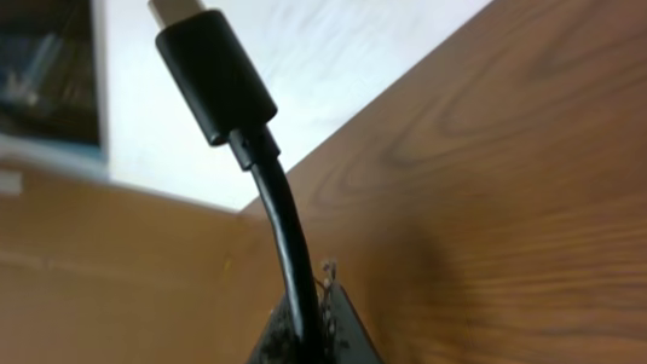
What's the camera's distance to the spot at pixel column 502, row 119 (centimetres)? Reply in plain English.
The spot at pixel column 502, row 119 lies at roughly 33.4 cm from the camera.
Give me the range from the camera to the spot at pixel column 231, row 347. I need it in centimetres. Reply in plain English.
From the lens, the spot at pixel column 231, row 347 is about 84.4 cm away.
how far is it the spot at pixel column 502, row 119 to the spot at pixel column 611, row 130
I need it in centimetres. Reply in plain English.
The spot at pixel column 502, row 119 and the spot at pixel column 611, row 130 sit about 9.0 cm from each other.
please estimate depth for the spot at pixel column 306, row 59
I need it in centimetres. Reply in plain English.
The z-distance from the camera to the spot at pixel column 306, row 59 is 48.6 cm.
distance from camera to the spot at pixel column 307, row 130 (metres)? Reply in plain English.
The spot at pixel column 307, row 130 sits 0.645 m from the camera.
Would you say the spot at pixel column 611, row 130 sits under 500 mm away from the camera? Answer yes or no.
Yes.
